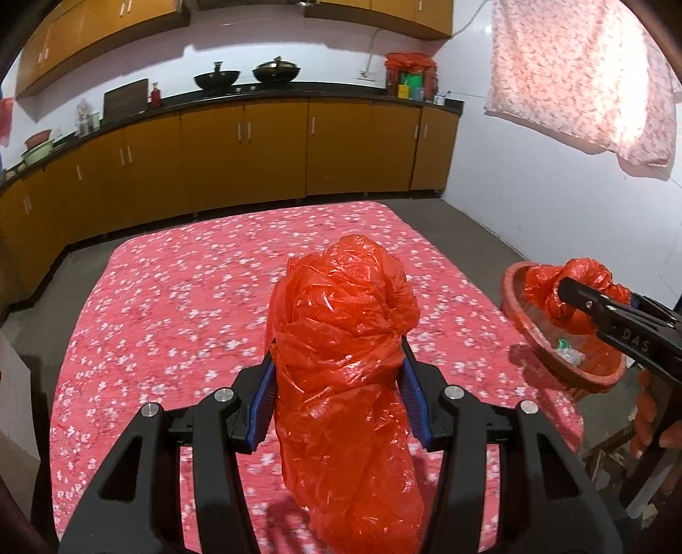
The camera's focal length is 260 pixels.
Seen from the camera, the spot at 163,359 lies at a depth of twenty centimetres.
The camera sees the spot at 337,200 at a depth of one hundred seventy-seven centimetres.
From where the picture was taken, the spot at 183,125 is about one hundred nine centimetres away.
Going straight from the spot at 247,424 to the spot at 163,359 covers twenty centimetres.
